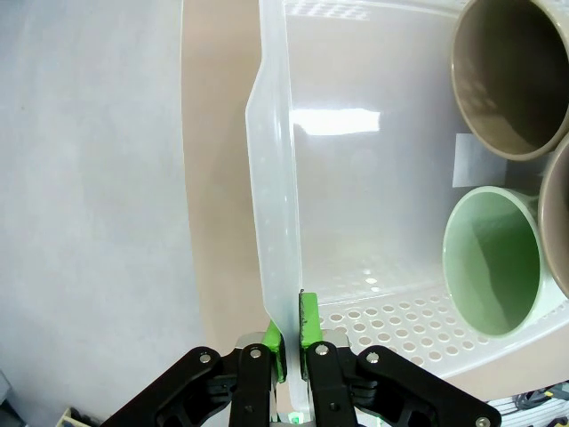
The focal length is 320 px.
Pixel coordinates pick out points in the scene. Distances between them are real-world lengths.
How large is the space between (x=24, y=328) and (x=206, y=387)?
97.17 inches

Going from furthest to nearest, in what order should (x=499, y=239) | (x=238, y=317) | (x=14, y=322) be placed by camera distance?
(x=14, y=322) → (x=238, y=317) → (x=499, y=239)

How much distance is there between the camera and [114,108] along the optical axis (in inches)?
41.92

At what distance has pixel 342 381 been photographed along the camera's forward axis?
8.4 cm

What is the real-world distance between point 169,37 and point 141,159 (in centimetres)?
46.4

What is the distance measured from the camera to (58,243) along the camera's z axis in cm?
131.6

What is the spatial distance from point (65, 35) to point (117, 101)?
0.430 metres

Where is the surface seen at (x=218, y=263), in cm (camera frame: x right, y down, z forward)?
(-5.5, 3.8, 26.3)

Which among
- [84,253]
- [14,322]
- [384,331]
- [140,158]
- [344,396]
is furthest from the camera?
[14,322]

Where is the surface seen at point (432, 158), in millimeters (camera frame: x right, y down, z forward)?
(101, -40, 201)

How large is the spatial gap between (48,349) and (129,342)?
0.864 m

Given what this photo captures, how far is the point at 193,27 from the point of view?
0.641 feet

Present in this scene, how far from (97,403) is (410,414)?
2.612 metres

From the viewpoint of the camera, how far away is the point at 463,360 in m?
0.161

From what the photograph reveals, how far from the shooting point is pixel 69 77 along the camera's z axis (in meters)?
1.024

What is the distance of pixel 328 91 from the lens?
188 mm

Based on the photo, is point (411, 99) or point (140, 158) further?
point (140, 158)

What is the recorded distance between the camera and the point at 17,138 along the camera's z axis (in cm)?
113.0

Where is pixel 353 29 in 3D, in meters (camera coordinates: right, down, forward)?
(0.043, -0.117, 0.174)

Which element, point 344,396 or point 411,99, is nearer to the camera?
point 344,396

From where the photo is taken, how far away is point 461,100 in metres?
0.155

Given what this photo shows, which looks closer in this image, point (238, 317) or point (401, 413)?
point (401, 413)

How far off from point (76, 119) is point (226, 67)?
1.233 meters
